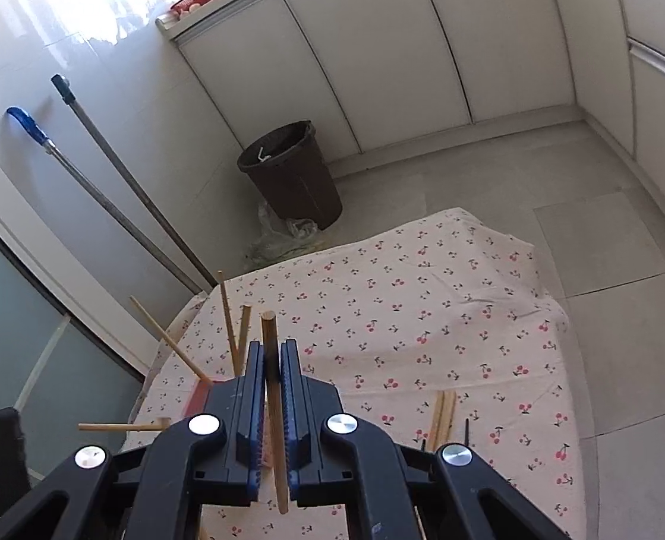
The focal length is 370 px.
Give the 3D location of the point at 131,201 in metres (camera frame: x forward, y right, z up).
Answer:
(0.757, -0.467, 0.164)

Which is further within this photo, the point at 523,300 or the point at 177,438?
the point at 523,300

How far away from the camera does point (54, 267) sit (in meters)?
0.450

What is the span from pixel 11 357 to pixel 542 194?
3.937 feet

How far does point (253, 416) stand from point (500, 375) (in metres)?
0.354

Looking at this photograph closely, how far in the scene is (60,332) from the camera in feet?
1.463

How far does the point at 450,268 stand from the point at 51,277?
59.2 cm

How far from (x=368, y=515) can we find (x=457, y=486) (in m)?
0.019

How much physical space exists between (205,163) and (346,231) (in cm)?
48.2

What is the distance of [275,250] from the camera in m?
1.114

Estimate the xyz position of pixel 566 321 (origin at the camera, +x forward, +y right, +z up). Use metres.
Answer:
(0.412, 0.314, -0.068)

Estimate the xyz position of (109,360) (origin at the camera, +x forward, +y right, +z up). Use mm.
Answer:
(532, -377, -160)

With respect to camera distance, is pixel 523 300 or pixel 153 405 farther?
pixel 153 405

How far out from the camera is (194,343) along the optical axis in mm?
599

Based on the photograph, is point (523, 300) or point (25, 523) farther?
point (523, 300)

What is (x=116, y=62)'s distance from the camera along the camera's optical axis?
0.740 meters

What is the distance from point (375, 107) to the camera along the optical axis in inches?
43.04

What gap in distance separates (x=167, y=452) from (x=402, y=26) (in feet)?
3.733

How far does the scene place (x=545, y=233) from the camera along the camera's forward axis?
2.577 ft

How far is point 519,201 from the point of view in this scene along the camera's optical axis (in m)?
0.896

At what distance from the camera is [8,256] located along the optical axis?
1.259 feet

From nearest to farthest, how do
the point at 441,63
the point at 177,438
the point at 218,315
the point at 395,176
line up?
the point at 177,438, the point at 218,315, the point at 441,63, the point at 395,176

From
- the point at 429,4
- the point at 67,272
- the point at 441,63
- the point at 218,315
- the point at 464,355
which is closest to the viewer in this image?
the point at 464,355
